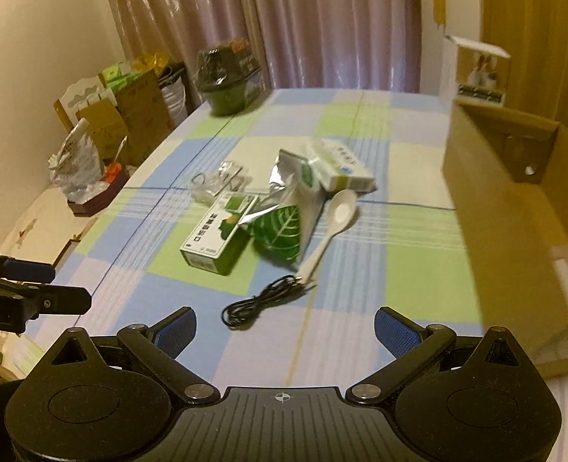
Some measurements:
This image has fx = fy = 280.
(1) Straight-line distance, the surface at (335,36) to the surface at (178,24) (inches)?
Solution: About 35.4in
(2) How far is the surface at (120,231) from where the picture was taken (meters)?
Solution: About 0.409m
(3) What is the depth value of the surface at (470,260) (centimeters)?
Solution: About 27.9cm
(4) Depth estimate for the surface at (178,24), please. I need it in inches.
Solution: About 50.0in
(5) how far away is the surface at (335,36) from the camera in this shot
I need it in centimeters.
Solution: About 123.5cm
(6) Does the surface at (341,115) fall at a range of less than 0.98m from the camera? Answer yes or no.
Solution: Yes
